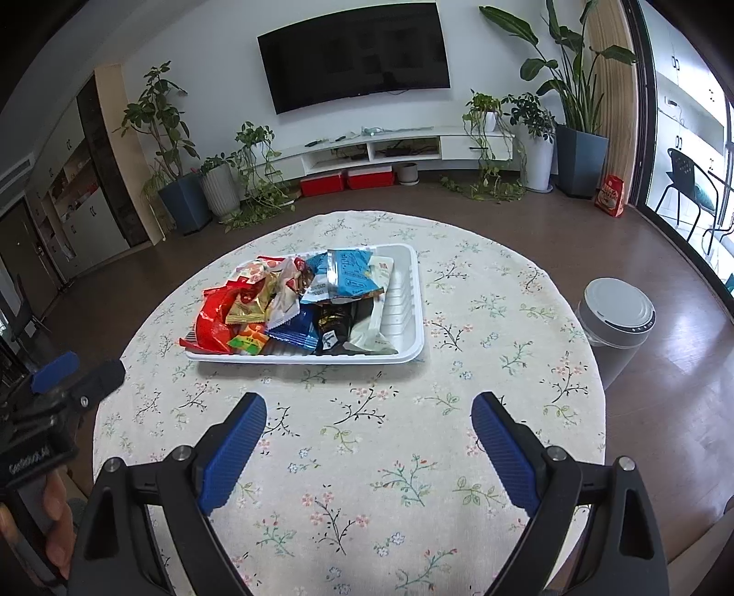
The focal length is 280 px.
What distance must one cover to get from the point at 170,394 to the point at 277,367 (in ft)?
0.523

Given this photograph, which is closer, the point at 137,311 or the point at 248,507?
the point at 248,507

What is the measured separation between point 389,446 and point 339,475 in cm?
4.8

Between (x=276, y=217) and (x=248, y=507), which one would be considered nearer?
(x=248, y=507)

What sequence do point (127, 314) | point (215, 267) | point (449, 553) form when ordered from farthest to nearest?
point (127, 314)
point (215, 267)
point (449, 553)

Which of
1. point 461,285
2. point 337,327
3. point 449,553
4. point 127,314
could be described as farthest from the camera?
point 127,314

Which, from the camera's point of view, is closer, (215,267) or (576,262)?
(215,267)

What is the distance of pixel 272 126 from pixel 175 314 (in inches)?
84.34

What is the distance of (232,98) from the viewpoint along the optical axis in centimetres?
157.4

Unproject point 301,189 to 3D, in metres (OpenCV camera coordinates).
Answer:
(-0.544, -1.057, 2.075)

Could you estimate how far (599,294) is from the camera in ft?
1.643

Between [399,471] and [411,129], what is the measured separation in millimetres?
2200

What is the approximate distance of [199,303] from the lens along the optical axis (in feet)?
1.368

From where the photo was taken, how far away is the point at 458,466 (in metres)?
0.192

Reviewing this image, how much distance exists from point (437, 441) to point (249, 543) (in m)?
0.181

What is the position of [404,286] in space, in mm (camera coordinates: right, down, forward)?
(45, -40, 350)

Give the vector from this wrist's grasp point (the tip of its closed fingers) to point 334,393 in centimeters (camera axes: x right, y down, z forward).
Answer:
(-3.4, 3.5, 13.4)

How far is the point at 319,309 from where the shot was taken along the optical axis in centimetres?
30.3

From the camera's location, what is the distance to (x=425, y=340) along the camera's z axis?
0.953 ft

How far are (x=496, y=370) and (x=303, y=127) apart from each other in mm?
2325

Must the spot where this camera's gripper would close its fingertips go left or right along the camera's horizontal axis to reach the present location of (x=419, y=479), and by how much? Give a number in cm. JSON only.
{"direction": "right", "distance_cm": 3.8}

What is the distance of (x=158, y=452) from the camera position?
226mm

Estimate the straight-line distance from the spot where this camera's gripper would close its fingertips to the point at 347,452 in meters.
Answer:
0.117

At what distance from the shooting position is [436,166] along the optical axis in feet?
6.452

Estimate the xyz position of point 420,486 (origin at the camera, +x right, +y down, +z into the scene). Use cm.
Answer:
(4.0, 12.8, 18.6)

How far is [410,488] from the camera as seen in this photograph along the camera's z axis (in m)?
0.187

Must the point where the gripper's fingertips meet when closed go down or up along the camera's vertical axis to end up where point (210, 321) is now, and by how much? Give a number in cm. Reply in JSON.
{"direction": "up", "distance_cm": 3.4}
